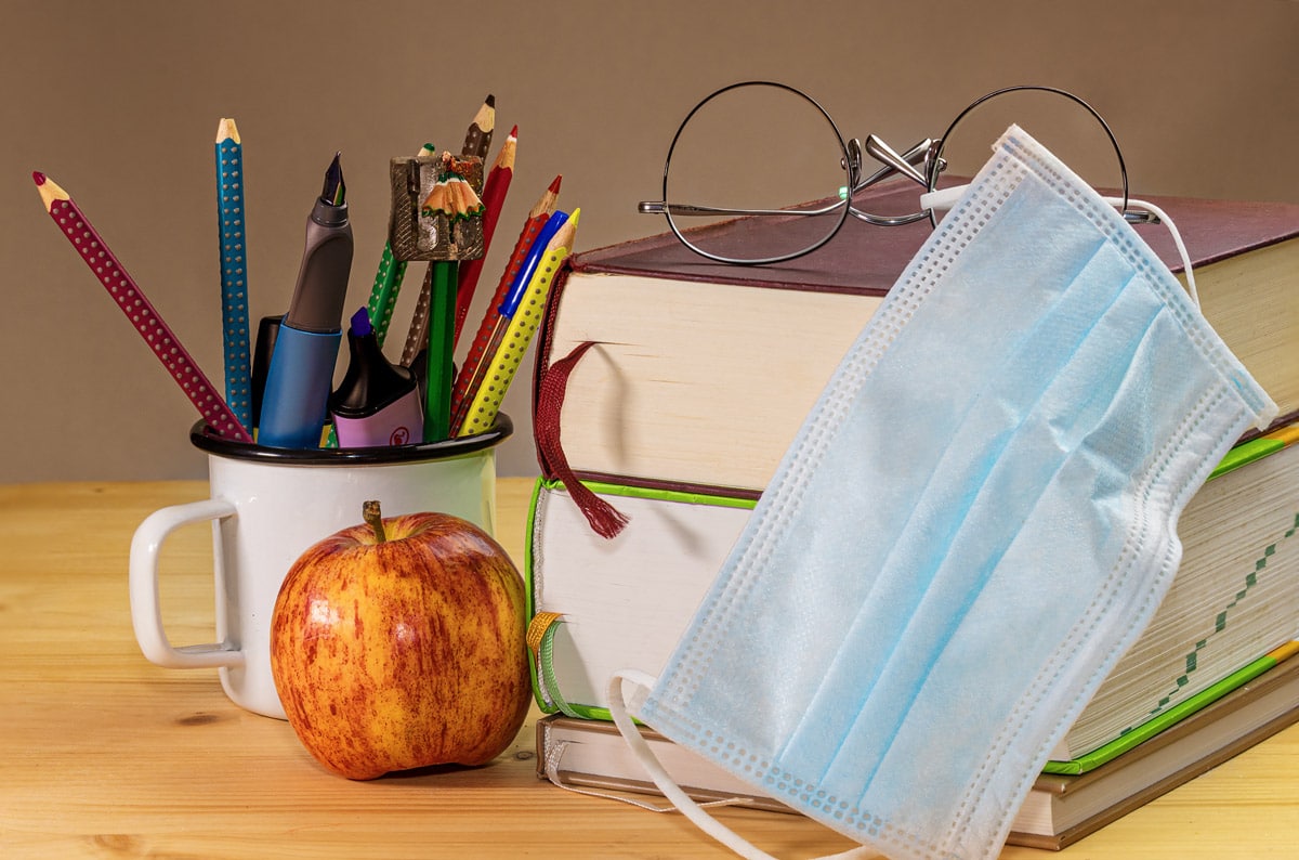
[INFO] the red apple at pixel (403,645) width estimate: 7.2 centimeters
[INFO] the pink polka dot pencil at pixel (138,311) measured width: 0.8 centimeters
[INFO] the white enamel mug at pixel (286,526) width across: 12.2 centimeters
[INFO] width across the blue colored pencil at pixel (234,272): 0.8 centimeters
